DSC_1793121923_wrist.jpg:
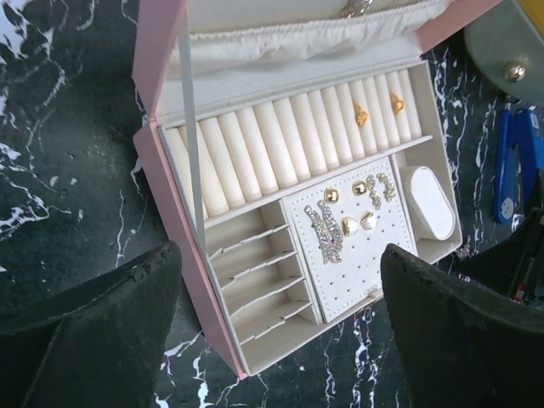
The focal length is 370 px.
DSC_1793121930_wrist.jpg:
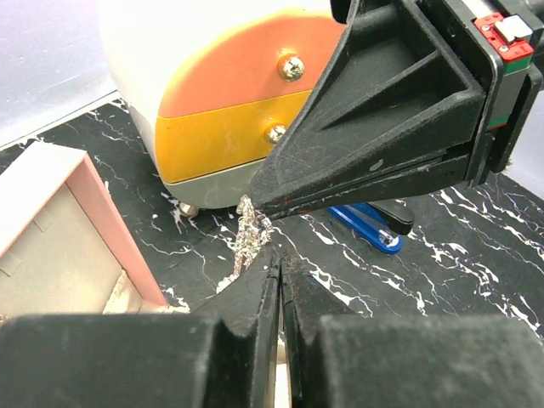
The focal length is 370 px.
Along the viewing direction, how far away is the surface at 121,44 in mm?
346 mm
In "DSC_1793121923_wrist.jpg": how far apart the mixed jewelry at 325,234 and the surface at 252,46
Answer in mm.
134 mm
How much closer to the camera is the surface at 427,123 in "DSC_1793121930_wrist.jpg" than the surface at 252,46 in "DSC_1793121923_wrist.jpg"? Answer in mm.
80 mm
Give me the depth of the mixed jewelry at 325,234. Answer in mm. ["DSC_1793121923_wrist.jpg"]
262 mm
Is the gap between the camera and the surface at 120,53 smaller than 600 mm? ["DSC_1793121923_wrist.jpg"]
yes
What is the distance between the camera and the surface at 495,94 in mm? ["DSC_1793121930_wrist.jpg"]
106 mm
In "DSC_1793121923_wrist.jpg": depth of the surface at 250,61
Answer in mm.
207 mm
